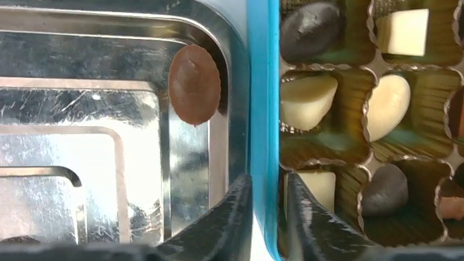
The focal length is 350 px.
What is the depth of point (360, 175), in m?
0.17
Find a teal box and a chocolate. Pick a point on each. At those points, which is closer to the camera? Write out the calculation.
Teal box: at (261, 63), depth ≈ 14.2 cm
Chocolate: at (403, 30), depth ≈ 16.4 cm
Compare the depths: 14.2 < 16.4
Closer: teal box
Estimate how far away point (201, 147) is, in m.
0.19
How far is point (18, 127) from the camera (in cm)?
16.8
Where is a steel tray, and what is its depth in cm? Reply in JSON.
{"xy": [45, 14], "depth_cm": 15.8}
